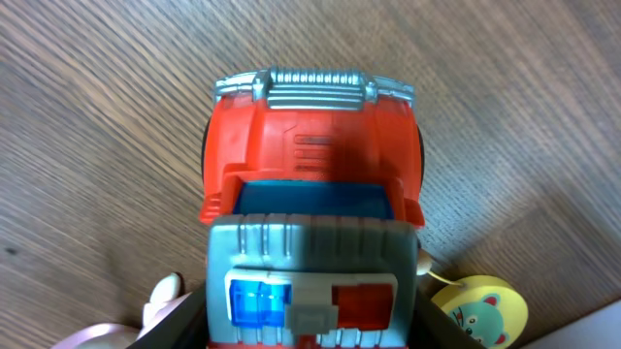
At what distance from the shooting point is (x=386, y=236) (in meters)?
0.061

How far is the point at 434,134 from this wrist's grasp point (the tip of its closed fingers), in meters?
0.073

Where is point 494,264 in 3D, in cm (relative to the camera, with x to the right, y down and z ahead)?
(8.6, 4.2, 14.7)

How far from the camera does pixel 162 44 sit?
0.106m

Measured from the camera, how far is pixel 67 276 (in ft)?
0.486

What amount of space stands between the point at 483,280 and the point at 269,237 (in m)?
0.128

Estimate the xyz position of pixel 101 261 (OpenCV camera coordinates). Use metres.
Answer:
(-0.097, 0.040, 0.144)

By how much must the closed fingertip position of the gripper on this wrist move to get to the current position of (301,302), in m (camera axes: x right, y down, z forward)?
(-0.001, -0.009, -0.036)

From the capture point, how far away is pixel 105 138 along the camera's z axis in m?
0.119

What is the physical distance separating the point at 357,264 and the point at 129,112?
10.2cm

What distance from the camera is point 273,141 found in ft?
0.233

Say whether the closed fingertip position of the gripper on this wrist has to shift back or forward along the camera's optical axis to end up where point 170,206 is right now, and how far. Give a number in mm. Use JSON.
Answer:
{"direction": "forward", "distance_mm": 37}

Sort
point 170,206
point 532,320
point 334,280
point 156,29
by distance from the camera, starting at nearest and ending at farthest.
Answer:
1. point 334,280
2. point 156,29
3. point 170,206
4. point 532,320

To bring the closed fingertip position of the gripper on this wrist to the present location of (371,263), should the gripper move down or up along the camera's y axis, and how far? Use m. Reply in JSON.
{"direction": "up", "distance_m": 0.017}

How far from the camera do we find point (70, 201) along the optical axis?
0.131 meters

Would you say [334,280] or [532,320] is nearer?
[334,280]

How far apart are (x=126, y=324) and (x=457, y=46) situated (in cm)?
19.8

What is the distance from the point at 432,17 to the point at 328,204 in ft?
0.252

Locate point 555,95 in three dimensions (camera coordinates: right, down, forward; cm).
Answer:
(8.9, -2.9, 11.4)

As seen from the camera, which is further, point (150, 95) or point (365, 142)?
point (150, 95)

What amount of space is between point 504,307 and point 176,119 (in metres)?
0.167

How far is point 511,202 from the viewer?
133 mm

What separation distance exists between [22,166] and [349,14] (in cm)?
13.8

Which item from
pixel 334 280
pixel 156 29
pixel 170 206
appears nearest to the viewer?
pixel 334 280

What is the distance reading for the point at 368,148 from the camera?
0.072 metres

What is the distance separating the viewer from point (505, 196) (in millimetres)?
132

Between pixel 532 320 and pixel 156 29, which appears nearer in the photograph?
pixel 156 29
